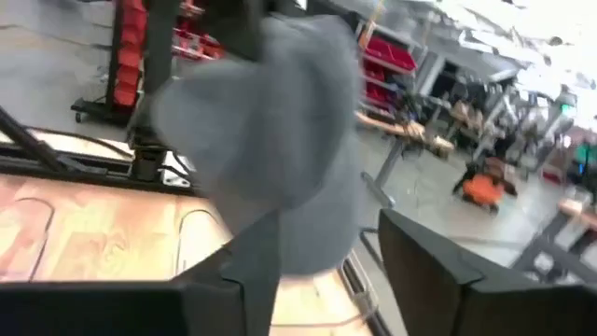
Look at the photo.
Prompt: Relative to the camera, is point column 150, row 300 nearer than point column 390, row 55? Answer yes or no.
Response: yes

Prompt: what is distance of point column 291, row 195 to the camera
Measure in mm. Leave out the unit.
Response: 138

Prompt: What depth does the camera see point column 99, row 38 at (mm)? Leave out the unit.
Response: 2193

Prompt: Tell me the distance from the viewpoint to point column 215, row 145. Measure in mm. Leave out the unit.
Response: 139

